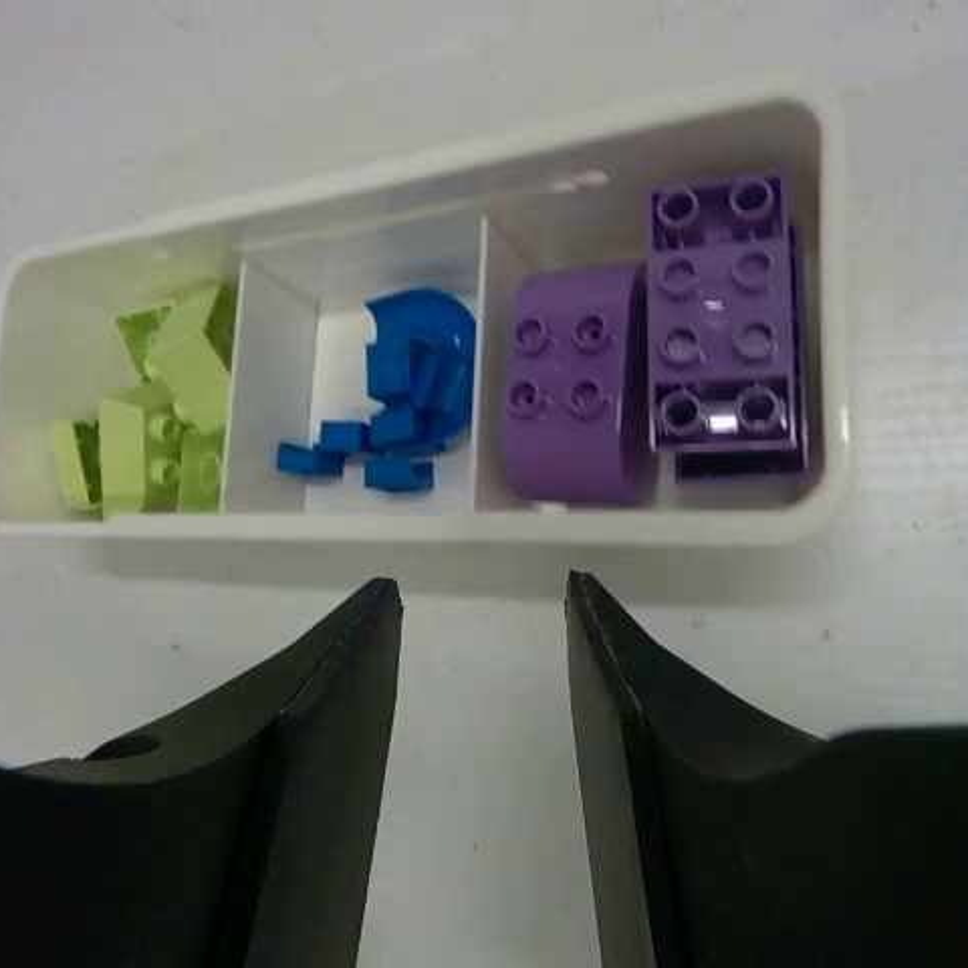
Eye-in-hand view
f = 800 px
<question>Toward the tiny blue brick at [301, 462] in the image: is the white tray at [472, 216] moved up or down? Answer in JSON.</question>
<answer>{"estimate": "down"}</answer>
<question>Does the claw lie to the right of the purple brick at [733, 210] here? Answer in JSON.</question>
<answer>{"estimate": false}</answer>
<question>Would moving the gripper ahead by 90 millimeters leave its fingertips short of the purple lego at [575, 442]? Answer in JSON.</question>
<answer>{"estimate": false}</answer>
